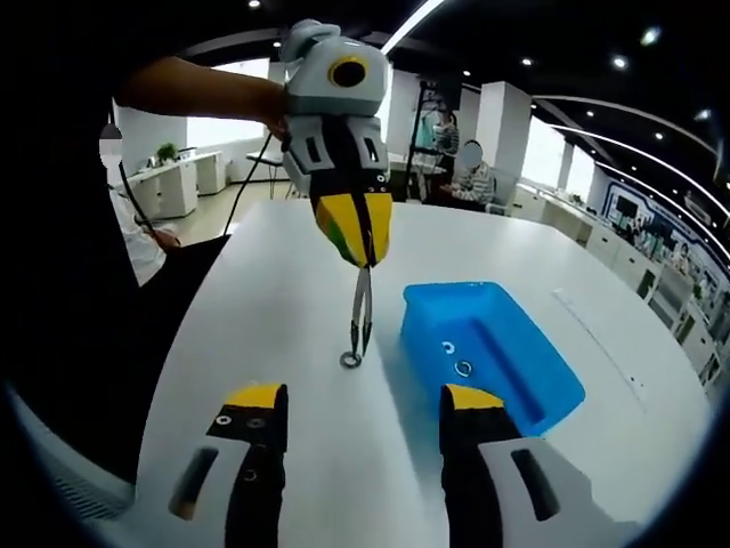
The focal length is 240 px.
<question>How far is the point at (203, 218) from where the picture was taken?</question>
<answer>93.3 inches</answer>
<question>Need to know the nearer one: the container at (491, 348) or the point at (418, 385).</question>
<answer>The point at (418, 385)</answer>
<question>What's farther from the viewpoint: the washer at (350, 360) or the point at (552, 169)?</question>
<answer>The point at (552, 169)</answer>
<question>Which is closer to where the photo was taken from, the point at (395, 364) or the point at (517, 258)?</question>
<answer>The point at (395, 364)</answer>
<question>How big is the depth gap between the point at (191, 151) and the point at (413, 136)?</question>
<answer>51.0 inches</answer>
<question>Estimate the distance that separates the washer at (350, 360) and the container at (491, 348).</question>
<answer>6.0 inches</answer>
